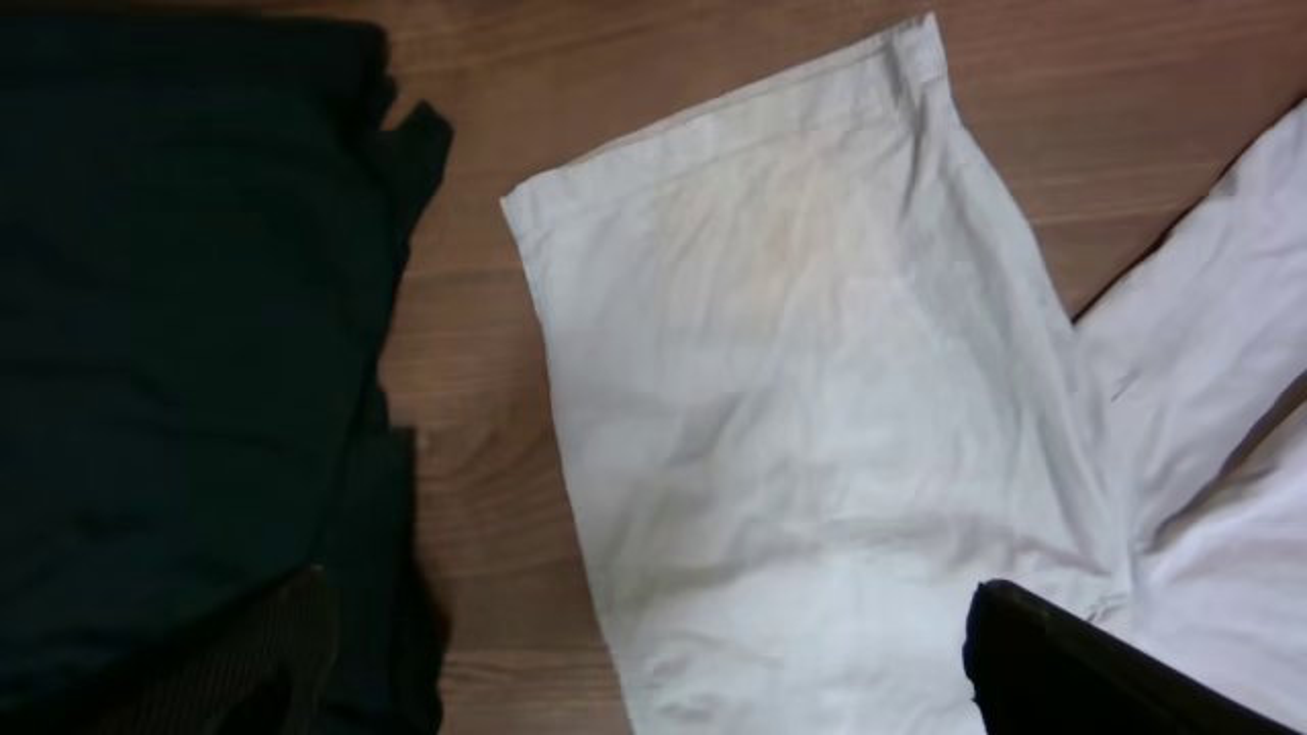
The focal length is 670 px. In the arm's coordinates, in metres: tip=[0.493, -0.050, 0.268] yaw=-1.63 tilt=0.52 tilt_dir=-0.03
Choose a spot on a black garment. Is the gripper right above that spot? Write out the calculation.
Black garment: at (215, 194)
Going straight down, the gripper lands at: (660, 463)
Error right in the picture ≈ -0.243 m
Error up in the picture ≈ 0.142 m
Picture right, in the arm's axes = (cos(yaw), sin(yaw)) = (cos(-1.63), sin(-1.63)) = (-0.059, -0.998)
Picture up, in the arm's axes = (-sin(yaw), cos(yaw)) = (0.998, -0.059)
Move = error right × picture right + error up × picture up = -0.243 × (-0.059, -0.998) + 0.142 × (0.998, -0.059) = (0.156, 0.234) m
New position = tip + move = (0.493, -0.050) + (0.156, 0.234) = (0.649, 0.184) m
Distance to move = √(0.156² + 0.234²) = 0.281 m
Lined up (within 0.02 m)? 0.281 ≥ 0.02, so no
